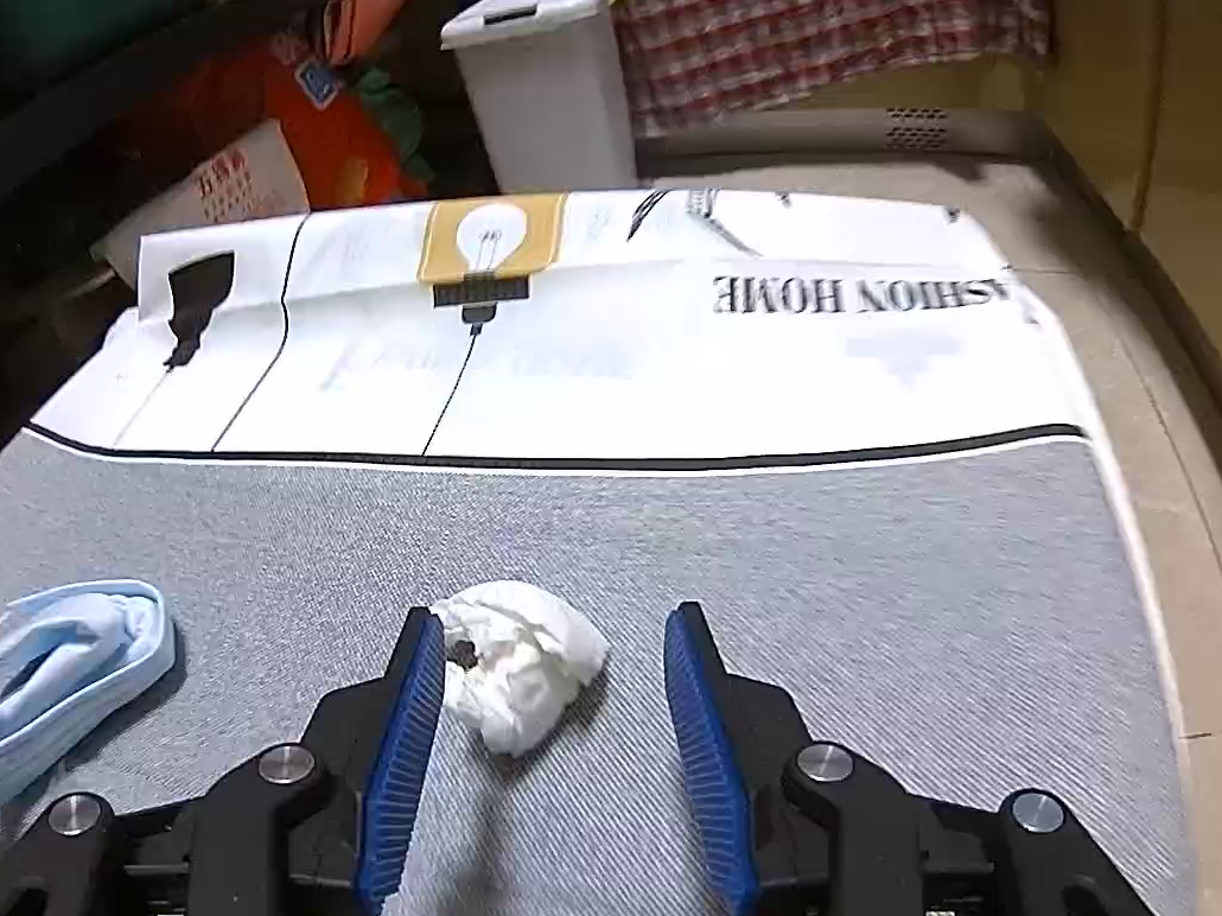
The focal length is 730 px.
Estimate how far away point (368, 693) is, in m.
0.095
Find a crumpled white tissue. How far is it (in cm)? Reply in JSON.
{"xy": [522, 659], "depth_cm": 14.7}
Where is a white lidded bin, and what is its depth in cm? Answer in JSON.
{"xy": [545, 76], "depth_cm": 79.0}
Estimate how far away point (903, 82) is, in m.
0.889
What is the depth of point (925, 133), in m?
0.956
